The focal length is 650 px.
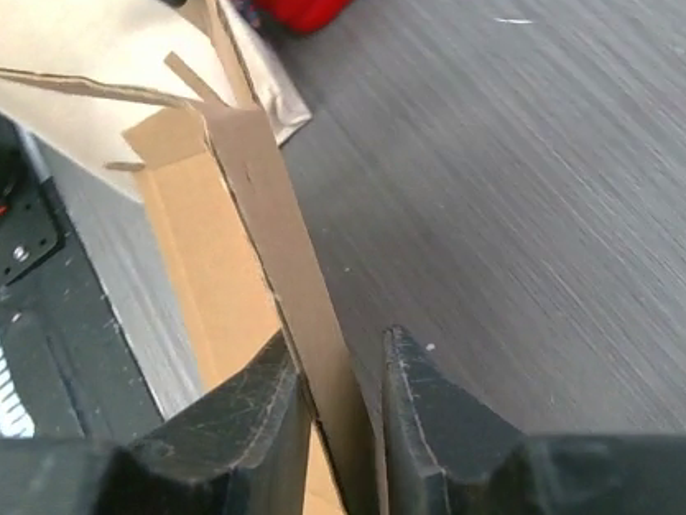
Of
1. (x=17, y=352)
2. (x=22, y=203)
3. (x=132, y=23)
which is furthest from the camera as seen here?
(x=22, y=203)

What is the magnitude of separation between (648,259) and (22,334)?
0.473m

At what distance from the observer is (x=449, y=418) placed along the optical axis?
0.284 feet

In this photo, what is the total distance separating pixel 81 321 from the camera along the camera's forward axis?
513mm

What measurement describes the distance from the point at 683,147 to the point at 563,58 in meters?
0.100

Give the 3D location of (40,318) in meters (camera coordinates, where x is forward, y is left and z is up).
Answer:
(0.526, 0.246, -0.049)

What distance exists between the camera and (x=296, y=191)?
18.87 inches

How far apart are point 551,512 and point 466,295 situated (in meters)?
0.388

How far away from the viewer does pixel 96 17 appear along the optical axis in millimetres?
364

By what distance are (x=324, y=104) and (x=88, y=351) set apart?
0.265 meters

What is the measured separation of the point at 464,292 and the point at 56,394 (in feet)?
1.059

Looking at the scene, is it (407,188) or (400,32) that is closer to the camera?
(407,188)

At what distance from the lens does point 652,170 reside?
1.305 feet

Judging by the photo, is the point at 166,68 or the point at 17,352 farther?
the point at 17,352

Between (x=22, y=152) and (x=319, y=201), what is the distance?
293 millimetres

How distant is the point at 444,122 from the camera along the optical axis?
45.4 centimetres

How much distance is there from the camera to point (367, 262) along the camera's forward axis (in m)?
0.447

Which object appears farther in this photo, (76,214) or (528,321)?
(76,214)

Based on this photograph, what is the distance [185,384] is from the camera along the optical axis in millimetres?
470

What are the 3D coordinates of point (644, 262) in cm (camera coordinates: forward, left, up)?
(38.6, -18.3, -0.3)

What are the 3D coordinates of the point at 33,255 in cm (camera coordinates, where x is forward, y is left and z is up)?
(53.9, 25.7, 0.1)

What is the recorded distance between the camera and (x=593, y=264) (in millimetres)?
396

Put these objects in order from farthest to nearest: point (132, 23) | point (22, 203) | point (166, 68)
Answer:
point (22, 203) > point (166, 68) > point (132, 23)
